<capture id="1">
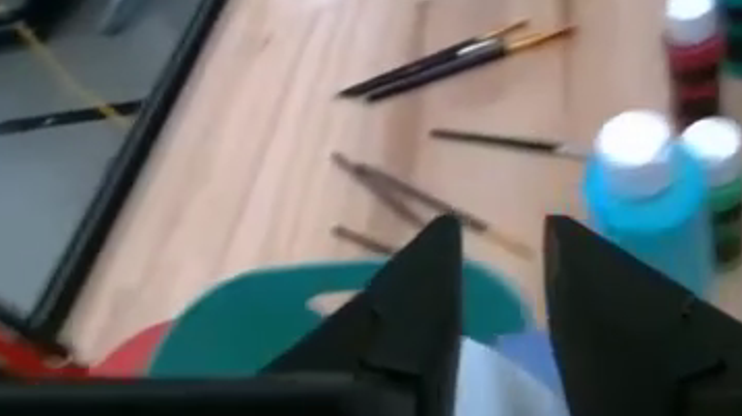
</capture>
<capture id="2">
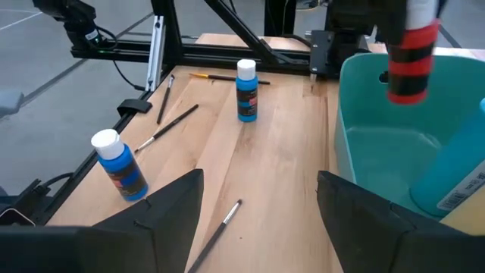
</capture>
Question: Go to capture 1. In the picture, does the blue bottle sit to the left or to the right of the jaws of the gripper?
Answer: right

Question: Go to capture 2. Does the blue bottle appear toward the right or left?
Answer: left

